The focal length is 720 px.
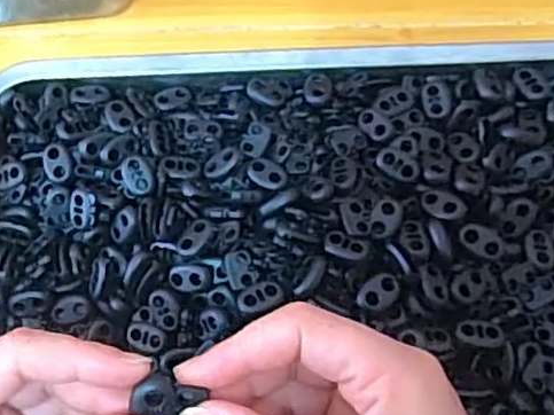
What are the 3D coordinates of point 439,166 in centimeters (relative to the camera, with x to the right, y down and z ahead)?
(7.8, -2.0, 37.5)

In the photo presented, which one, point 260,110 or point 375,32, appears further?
point 375,32

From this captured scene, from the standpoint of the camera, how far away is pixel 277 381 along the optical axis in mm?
252

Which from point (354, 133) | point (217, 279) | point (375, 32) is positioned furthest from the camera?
point (375, 32)

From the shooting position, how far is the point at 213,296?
1.114 ft

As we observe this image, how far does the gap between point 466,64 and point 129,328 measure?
0.754ft

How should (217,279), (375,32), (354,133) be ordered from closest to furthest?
(217,279), (354,133), (375,32)

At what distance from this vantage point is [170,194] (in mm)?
352

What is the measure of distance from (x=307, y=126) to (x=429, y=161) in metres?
0.06

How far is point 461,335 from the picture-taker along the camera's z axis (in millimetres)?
345

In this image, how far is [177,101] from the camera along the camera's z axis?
0.39m

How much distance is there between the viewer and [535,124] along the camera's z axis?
41.3 centimetres

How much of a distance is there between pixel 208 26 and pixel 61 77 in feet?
0.36

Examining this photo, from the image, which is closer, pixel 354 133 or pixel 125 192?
pixel 125 192

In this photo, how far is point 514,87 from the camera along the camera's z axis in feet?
1.36

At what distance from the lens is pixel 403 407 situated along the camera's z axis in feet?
0.73

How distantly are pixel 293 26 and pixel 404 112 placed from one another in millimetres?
105

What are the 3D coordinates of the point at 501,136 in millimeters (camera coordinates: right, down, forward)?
(111, -36, 392)

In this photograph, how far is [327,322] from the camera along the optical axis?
23.2cm

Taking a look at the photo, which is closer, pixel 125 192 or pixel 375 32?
pixel 125 192

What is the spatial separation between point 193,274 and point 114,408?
0.355 ft

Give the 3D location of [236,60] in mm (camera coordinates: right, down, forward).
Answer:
(-23, -81, 397)

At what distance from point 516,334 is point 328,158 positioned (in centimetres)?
11.9
